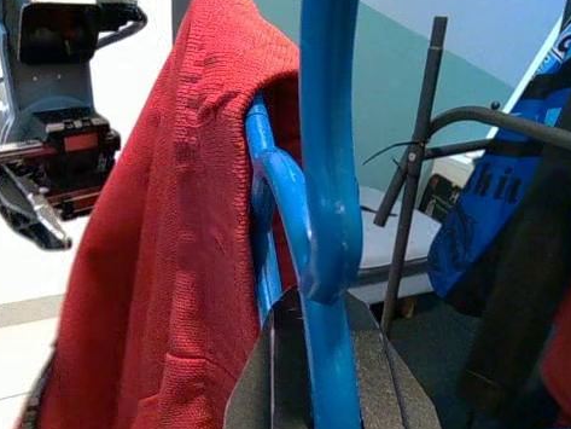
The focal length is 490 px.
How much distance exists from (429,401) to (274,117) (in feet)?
0.278

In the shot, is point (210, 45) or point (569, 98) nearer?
point (210, 45)

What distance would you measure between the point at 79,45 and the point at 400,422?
28.7 centimetres

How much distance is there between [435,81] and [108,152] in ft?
1.515

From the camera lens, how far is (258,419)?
0.218ft

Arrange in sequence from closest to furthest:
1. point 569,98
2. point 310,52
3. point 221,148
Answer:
point 310,52
point 221,148
point 569,98

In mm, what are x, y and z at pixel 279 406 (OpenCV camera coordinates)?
(-1, 27, 68)

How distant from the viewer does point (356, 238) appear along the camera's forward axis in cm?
6.2

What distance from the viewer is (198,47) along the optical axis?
142mm

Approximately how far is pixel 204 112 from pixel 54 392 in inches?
8.92

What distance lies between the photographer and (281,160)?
3.77 inches

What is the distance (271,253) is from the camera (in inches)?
4.60

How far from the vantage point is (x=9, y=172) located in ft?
0.881

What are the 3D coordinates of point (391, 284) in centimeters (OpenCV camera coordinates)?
(15.7, 10.4, 71.9)

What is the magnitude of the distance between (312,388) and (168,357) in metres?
0.081

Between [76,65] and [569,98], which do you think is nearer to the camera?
[76,65]

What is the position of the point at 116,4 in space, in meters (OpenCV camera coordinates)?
(-0.099, -0.123, 0.284)

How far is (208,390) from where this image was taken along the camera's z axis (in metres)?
0.134

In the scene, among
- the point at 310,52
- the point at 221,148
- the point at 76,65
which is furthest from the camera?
the point at 76,65

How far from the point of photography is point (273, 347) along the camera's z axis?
0.077 meters

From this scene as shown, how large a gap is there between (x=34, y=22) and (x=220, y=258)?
21.0cm

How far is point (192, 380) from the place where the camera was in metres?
0.135

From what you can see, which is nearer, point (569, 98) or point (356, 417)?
point (356, 417)
